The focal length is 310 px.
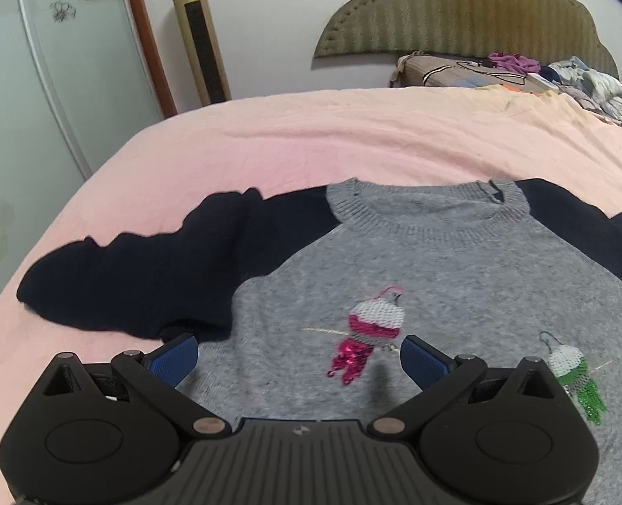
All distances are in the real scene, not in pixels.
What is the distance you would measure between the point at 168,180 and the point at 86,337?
0.238 meters

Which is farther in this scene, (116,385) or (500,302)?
(500,302)

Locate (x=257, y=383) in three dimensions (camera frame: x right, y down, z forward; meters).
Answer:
(-0.029, 0.072, 0.156)

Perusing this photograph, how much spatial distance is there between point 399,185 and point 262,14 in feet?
4.090

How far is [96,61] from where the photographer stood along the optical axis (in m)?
0.736

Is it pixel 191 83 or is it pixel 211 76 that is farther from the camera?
pixel 191 83

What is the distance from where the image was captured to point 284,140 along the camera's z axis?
0.406 m

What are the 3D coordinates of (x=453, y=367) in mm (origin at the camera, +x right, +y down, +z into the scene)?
(50, 39, 92)

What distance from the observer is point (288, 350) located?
0.573 feet

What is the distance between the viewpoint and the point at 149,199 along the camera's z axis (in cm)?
34.2

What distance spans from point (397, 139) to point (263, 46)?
1.138 meters

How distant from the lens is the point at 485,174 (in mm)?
292

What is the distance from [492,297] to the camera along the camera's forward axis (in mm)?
180

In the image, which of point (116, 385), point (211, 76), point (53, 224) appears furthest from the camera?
point (211, 76)

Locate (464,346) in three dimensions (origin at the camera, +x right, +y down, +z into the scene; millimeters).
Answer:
(92, 55, 160)

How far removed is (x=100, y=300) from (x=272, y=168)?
9.23 inches

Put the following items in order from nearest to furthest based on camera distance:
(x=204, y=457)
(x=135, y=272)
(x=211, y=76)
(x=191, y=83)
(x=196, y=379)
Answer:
(x=204, y=457) < (x=196, y=379) < (x=135, y=272) < (x=211, y=76) < (x=191, y=83)

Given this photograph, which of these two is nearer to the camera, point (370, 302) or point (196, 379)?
point (196, 379)

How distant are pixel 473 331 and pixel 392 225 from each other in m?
0.112

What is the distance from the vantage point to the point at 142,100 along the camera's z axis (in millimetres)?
1115

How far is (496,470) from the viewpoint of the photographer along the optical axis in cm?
4.0

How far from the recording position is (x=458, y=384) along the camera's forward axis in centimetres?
7.4

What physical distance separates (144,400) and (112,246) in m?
0.250
